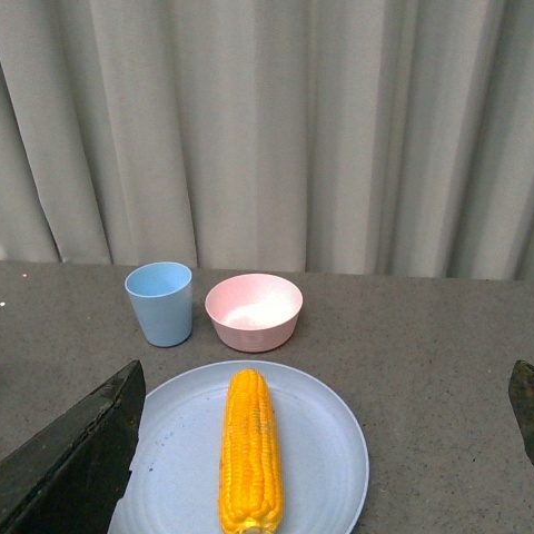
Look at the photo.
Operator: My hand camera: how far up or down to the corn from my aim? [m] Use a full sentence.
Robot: In the gripper's own frame, the corn's up/down displacement from the approach line is 0.230 metres down.
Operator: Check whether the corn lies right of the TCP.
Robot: nope
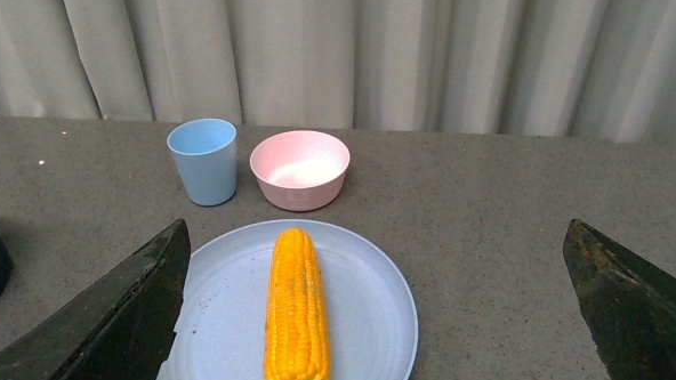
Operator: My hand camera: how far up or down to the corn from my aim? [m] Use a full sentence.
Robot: In the gripper's own frame, the corn's up/down displacement from the approach line is 0.230 metres down.
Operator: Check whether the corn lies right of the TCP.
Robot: nope
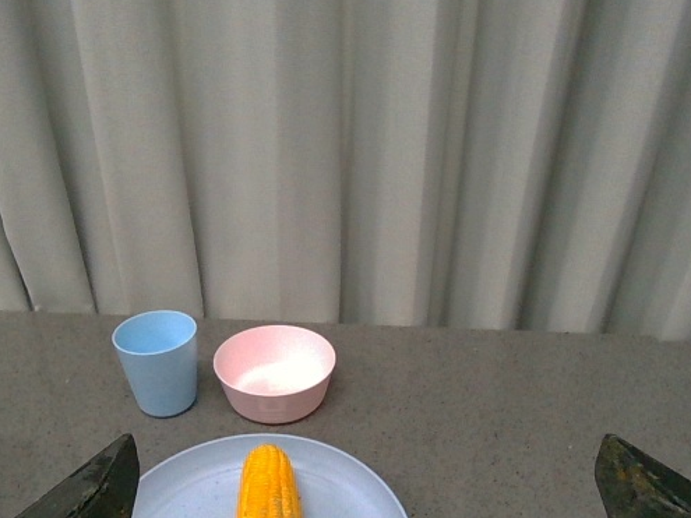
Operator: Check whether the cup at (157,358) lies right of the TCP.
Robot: nope
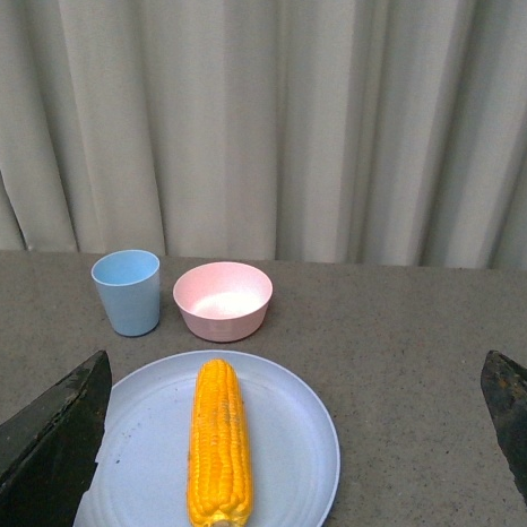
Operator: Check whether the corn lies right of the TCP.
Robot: nope
